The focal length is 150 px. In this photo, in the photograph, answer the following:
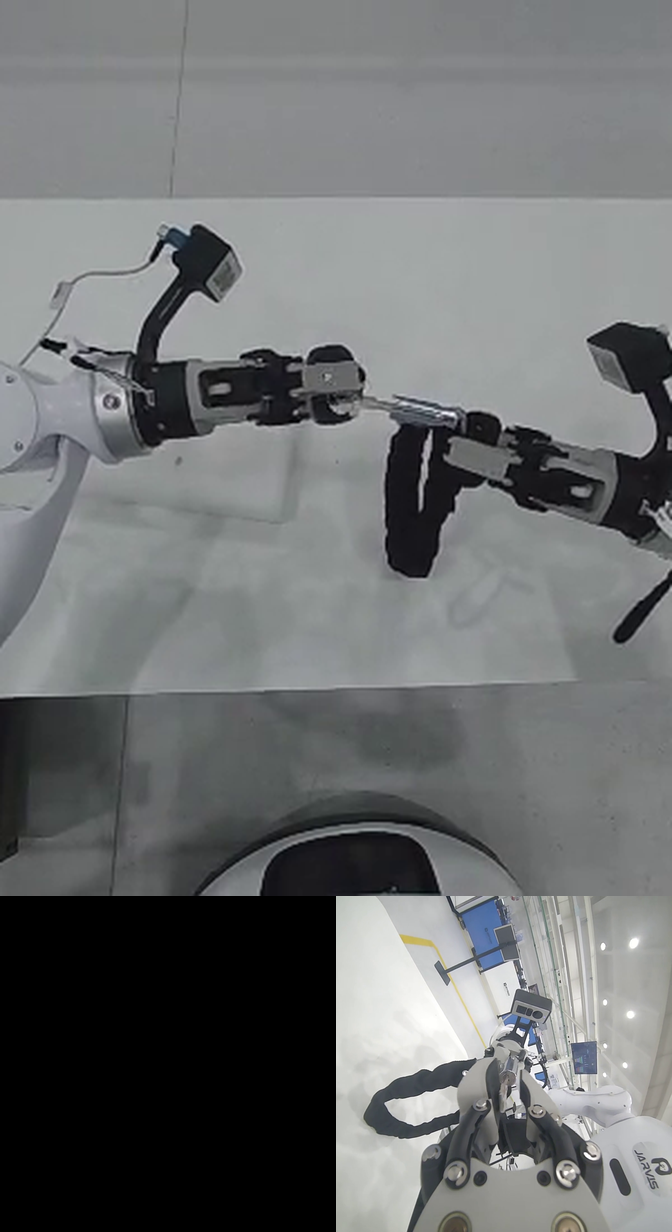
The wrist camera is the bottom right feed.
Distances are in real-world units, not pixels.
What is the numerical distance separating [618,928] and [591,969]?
40.09 inches

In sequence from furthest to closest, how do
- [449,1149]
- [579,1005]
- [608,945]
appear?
[579,1005], [608,945], [449,1149]

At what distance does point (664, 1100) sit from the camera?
3.453 metres

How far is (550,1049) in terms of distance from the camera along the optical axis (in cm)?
532.1

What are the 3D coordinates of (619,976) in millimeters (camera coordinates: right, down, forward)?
(2837, -2184, 3546)

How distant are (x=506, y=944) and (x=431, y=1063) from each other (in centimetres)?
218.4

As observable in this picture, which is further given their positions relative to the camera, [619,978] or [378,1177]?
[619,978]

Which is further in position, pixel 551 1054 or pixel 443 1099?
pixel 551 1054

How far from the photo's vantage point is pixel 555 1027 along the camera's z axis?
5.051m

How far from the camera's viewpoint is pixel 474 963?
379.8cm

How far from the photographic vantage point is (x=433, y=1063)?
45.7 cm

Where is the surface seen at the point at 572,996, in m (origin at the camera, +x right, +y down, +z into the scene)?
(2.145, -2.123, 4.706)

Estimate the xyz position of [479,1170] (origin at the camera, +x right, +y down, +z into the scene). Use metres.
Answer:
(-0.010, 0.045, 0.061)

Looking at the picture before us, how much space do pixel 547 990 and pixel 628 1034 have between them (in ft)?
8.469

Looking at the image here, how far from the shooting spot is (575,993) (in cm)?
470.5

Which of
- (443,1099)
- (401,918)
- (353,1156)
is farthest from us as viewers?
(401,918)

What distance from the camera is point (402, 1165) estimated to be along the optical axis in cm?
28.2

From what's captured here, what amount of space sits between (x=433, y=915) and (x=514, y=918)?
2.403 m

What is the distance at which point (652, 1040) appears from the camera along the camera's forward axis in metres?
3.243

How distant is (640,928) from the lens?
8.971ft

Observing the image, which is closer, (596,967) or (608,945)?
(608,945)

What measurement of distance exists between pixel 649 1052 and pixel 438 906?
17.730 feet

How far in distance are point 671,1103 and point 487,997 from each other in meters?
5.493
